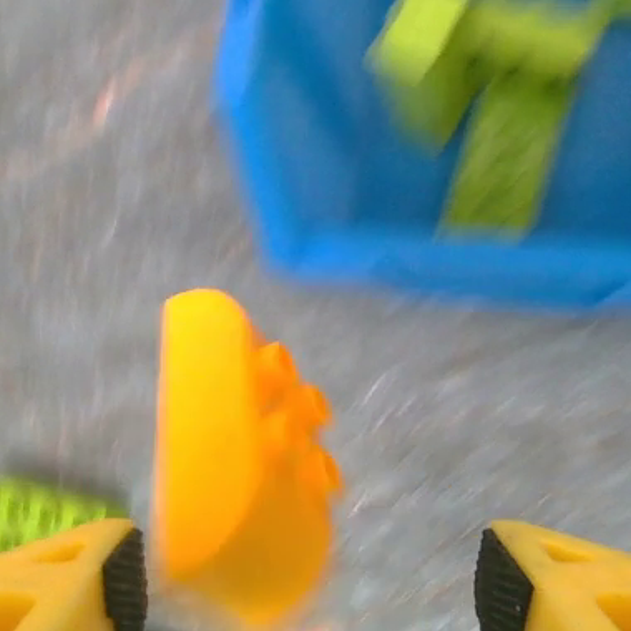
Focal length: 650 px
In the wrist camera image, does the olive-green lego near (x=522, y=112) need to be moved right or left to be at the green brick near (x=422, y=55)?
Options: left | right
left
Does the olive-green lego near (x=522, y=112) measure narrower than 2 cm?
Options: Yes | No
No
